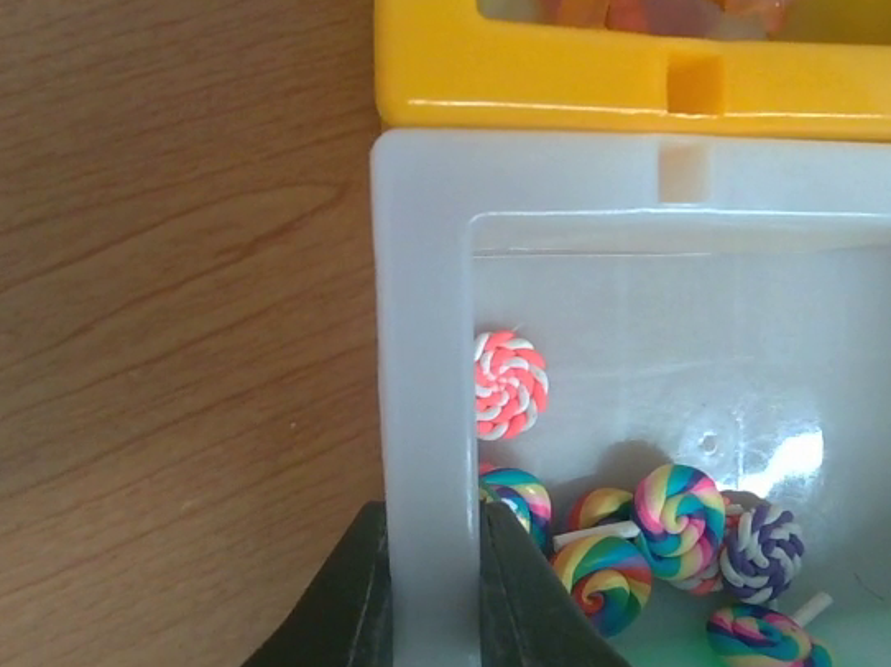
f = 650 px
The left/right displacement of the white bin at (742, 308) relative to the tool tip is 78 mm right.
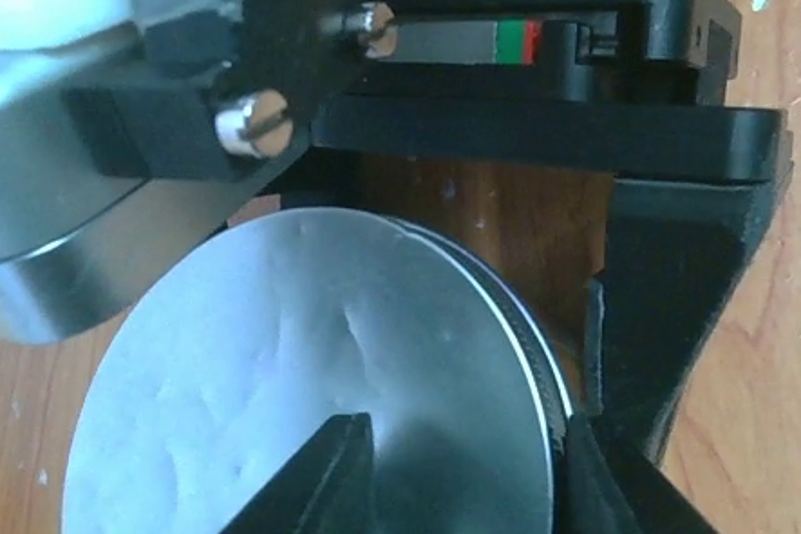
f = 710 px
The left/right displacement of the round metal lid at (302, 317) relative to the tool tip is 26 mm left.
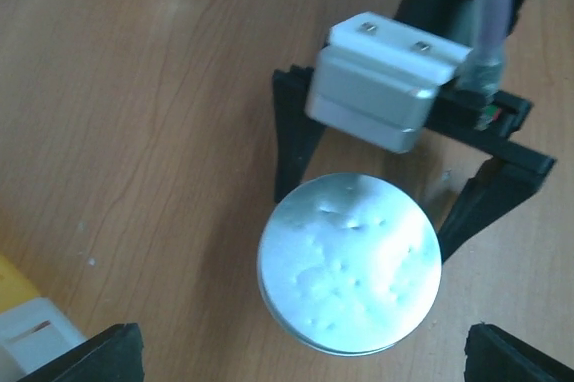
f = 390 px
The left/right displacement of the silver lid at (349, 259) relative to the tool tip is 20 mm right.
